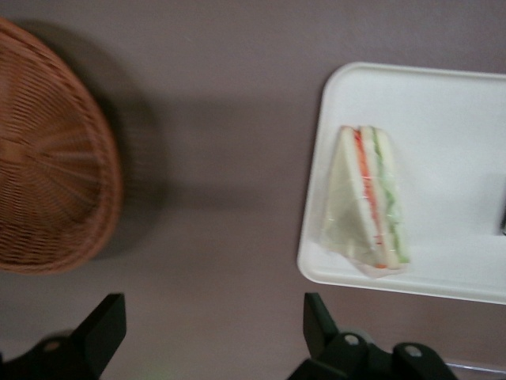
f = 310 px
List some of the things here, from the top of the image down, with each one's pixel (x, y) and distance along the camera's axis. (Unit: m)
1. white plastic tray: [447, 130], 0.318 m
2. brown wicker basket: [61, 188], 0.377 m
3. wrapped sandwich: [363, 222], 0.336 m

